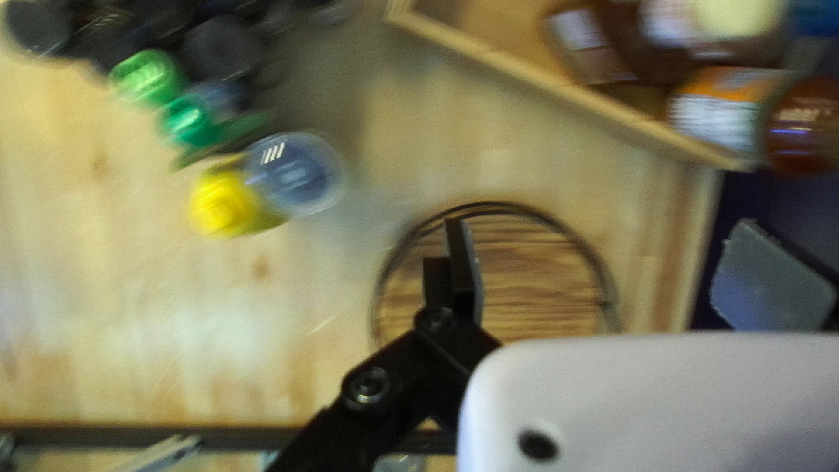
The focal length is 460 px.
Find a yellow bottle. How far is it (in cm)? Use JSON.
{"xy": [228, 213], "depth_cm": 29.8}
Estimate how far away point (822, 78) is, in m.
0.25
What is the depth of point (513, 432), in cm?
6.7
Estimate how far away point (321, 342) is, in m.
0.49
